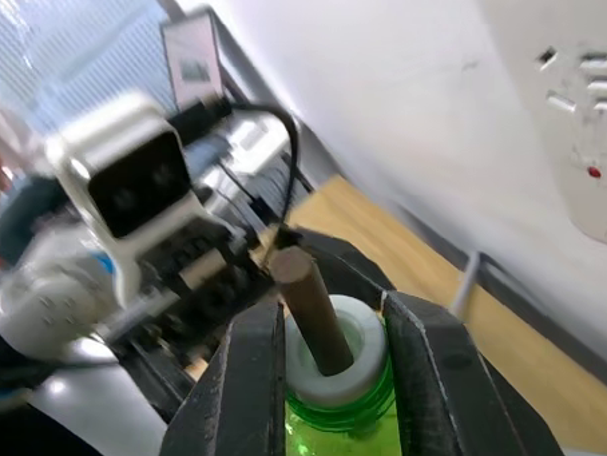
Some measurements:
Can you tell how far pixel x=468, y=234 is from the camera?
46.8 centimeters
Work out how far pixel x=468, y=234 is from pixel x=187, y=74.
75.8 centimeters
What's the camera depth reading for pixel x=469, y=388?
6.8 centimeters
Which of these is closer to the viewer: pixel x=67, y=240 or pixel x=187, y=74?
Pixel x=67, y=240
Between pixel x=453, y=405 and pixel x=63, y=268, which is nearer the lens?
Pixel x=453, y=405
